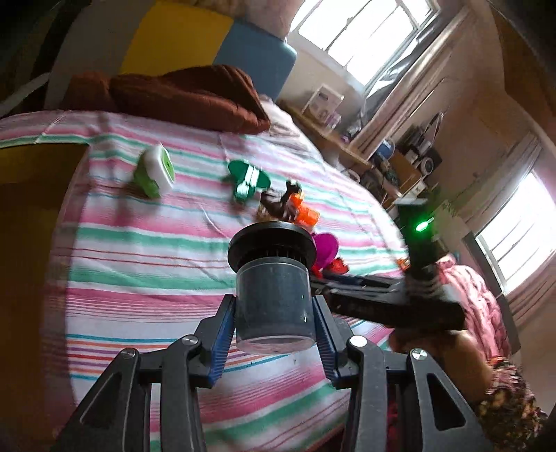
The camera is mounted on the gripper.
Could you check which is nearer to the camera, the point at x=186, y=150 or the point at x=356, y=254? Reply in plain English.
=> the point at x=186, y=150
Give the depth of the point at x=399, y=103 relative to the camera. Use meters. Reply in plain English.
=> 1.188 m, roughly.
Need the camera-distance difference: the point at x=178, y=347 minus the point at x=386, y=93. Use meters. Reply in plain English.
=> I'd say -1.126 m.
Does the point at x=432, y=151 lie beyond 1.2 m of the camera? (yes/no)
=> yes
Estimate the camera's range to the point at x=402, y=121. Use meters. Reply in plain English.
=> It's 1.393 m away.
